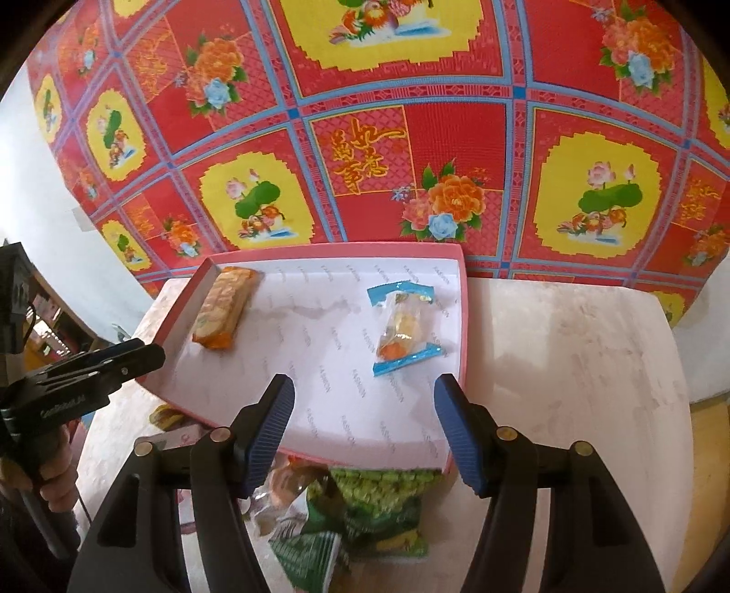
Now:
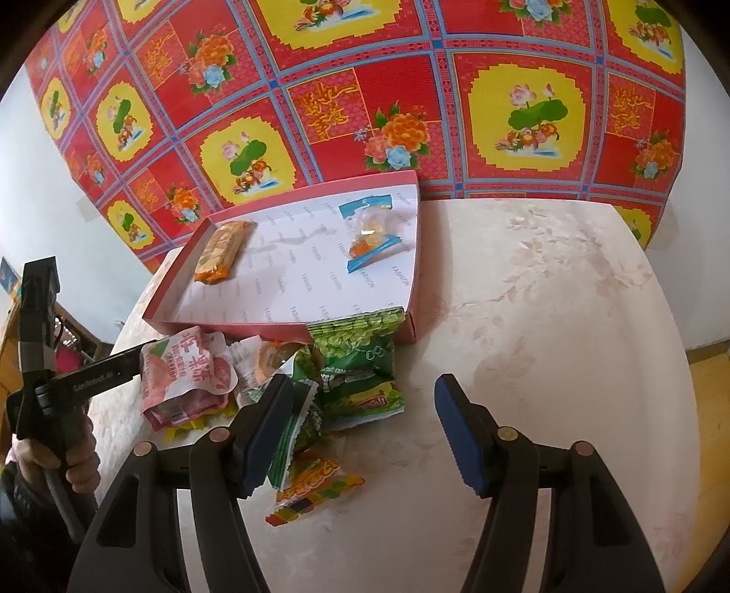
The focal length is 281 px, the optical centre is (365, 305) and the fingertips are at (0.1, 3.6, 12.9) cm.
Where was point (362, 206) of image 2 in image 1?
[395, 291]
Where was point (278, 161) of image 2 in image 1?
[294, 210]
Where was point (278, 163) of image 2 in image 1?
[293, 213]
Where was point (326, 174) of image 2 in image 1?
[351, 233]
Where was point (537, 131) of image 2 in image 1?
[606, 216]
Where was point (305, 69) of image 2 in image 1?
[337, 98]
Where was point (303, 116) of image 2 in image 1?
[330, 160]
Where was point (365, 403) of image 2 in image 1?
[390, 551]
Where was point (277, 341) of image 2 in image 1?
[292, 460]
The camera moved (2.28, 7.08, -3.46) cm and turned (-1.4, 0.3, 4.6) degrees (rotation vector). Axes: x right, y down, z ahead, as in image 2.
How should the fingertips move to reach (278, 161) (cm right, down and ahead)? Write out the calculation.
In image 1: (294, 210)
Lens distortion: too large to triangulate
Depth by eye ≈ 26.2 cm
Right of the camera ≈ -9.3 cm
Down from the camera ≈ -15.4 cm
From the fingertips = (right, down, depth) - fingertips = (-9.3, -15.4, 26.2) - (0.1, 3.6, 12.9) = (-9.4, -19.0, 13.3) cm
If I closed now, would that point be between the fingertips? no
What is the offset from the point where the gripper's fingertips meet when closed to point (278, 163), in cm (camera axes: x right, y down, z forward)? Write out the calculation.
In image 1: (293, 213)
Lens distortion: too large to triangulate
Depth by eye ≈ 26.4 cm
Right of the camera ≈ -9.3 cm
Down from the camera ≈ -15.2 cm
From the fingertips = (right, down, depth) - fingertips = (-9.3, -15.2, 26.4) - (0.1, 3.6, 12.9) = (-9.4, -18.8, 13.5) cm
If I closed now, would that point be between the fingertips? no
